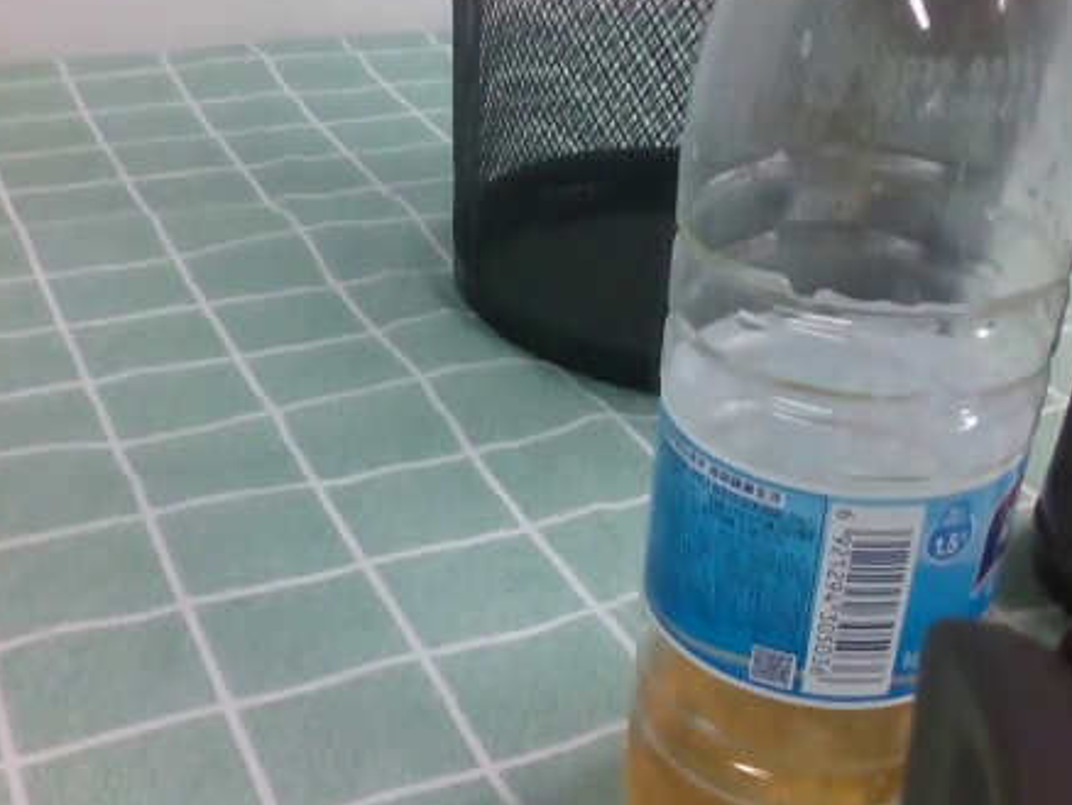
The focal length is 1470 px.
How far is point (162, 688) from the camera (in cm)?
34.1
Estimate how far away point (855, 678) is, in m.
0.25
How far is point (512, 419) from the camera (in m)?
0.44
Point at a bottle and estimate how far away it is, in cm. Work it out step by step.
Pixel: (889, 150)
Edges: (669, 319), (1043, 394)
Size in the image = √((1043 - 669)² + (394 - 319)²) = 381 px
Physical size ≈ 6.0 cm
Depth = focal length × physical size / size in the image = 1470 × 6.0 / 381 = 23.1 cm
